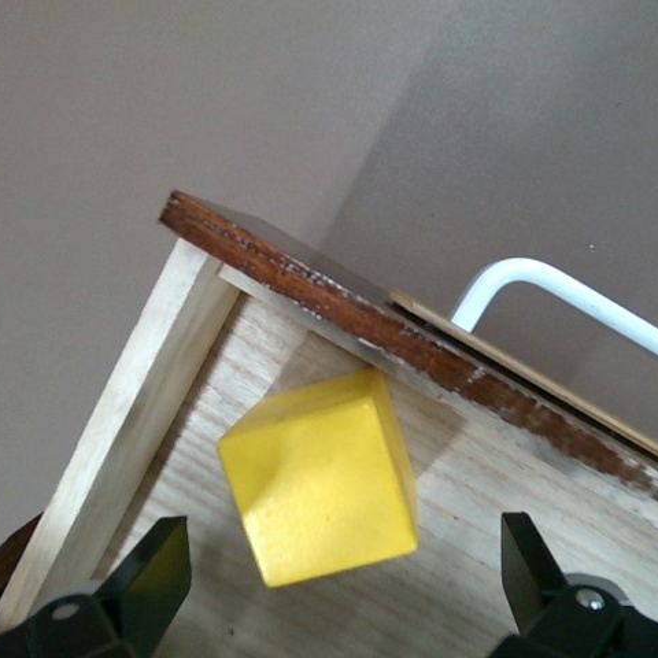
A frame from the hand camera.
With x increasing rightward in the image, would sorting the list [the white handle seen at (636, 333), the block seen at (324, 477)] by ascending x leave it unchanged?
A: no
B: yes
Answer: A
Splitting the image down the middle, would the right piece hold less or more of the white handle seen at (636, 333) than the left piece?
A: less
B: more
Answer: B
